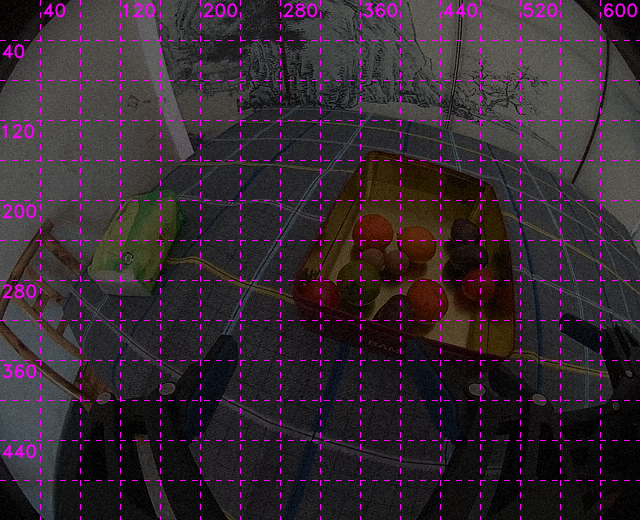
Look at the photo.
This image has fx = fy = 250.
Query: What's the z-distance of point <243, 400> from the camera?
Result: around 16.6cm
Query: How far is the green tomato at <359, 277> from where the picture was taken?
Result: around 19.3cm
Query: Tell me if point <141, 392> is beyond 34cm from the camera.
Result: no
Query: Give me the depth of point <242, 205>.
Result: around 29.1cm
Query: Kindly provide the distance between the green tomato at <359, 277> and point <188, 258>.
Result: around 18.1cm
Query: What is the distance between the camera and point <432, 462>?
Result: around 12.7cm
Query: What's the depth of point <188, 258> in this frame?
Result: around 24.0cm
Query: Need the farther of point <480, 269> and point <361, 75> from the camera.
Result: point <361, 75>
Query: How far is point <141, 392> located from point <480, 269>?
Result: around 33.1cm
